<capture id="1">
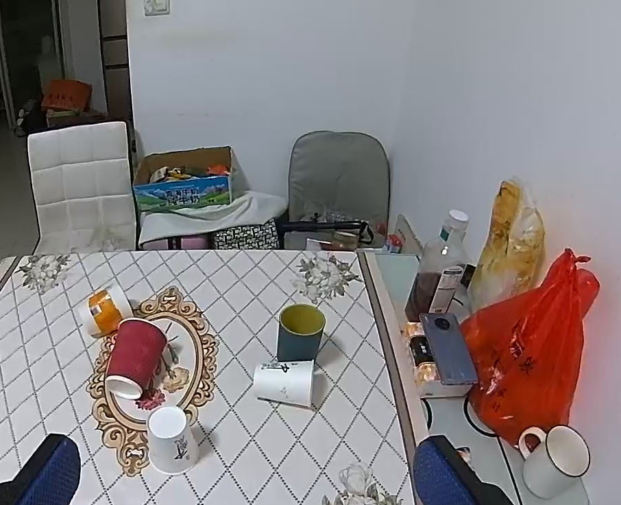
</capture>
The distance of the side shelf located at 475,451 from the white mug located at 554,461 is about 147 mm.
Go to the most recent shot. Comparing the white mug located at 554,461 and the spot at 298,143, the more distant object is the spot at 298,143.
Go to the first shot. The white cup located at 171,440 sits 482 mm from the camera.
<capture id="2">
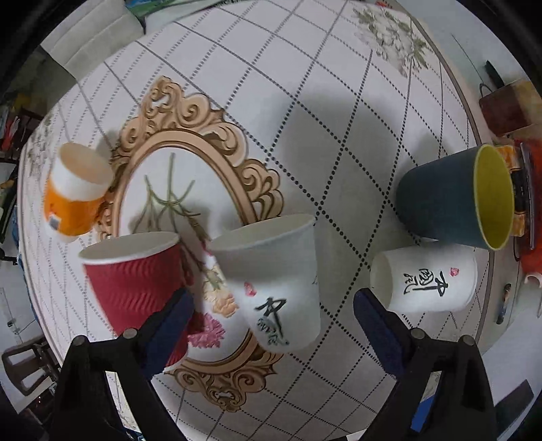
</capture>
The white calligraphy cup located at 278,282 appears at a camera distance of 117 mm.
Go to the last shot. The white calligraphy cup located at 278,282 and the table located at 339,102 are 181 mm apart.
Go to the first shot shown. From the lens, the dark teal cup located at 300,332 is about 692 mm away.
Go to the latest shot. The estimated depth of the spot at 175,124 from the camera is 175 mm.
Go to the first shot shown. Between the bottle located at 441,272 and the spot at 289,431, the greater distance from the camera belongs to the bottle located at 441,272.
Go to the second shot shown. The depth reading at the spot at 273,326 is 126 mm.
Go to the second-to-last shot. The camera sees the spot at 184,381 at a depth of 660 mm.
